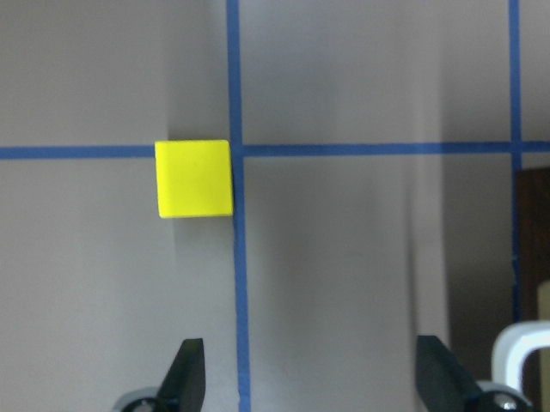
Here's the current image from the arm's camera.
sideways and vertical correction to aim the gripper at the block? A rough figure will do. Reply in plain English. Answer: The end effector points straight at the block after shifting 7 cm left and 7 cm up.
how much further does the gripper need to advance to be level with the block
A rough figure will do. Reply in plain English. Answer: The forward distance from the fingertips along the gripper's axis to the block is 12 cm.
